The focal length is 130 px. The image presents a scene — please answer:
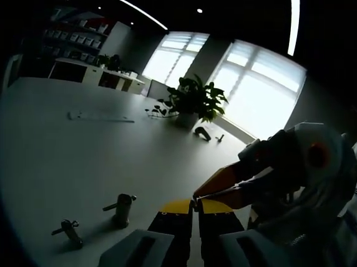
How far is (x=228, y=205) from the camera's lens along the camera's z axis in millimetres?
113

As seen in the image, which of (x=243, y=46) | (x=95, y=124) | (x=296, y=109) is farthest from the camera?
(x=243, y=46)

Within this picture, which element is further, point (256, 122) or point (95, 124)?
point (256, 122)

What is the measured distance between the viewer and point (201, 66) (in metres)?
2.668

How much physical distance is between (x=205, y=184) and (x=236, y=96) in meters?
2.563

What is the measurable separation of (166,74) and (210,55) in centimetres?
133.7

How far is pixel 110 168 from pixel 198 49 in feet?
11.353

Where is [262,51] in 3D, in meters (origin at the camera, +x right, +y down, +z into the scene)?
(1.682, -1.790, 1.954)

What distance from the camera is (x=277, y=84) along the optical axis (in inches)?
72.51

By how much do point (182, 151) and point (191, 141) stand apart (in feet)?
0.570

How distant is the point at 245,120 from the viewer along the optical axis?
7.273ft

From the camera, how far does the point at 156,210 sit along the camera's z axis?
0.720 ft

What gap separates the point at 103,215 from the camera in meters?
0.156

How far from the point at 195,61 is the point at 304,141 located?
3.174 meters

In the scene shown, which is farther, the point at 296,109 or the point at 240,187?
the point at 296,109

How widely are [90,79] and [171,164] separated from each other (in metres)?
2.720

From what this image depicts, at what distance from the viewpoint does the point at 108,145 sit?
0.329 metres

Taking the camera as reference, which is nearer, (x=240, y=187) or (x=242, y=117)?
(x=240, y=187)

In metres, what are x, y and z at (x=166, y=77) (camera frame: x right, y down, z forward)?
(-0.357, -1.512, 3.371)

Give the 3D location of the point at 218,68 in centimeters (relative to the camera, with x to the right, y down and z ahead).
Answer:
(82.9, -141.9, 251.4)

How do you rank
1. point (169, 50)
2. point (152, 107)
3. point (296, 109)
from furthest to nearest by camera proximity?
1. point (169, 50)
2. point (296, 109)
3. point (152, 107)

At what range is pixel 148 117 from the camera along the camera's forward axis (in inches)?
27.82

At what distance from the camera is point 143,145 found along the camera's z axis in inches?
16.78
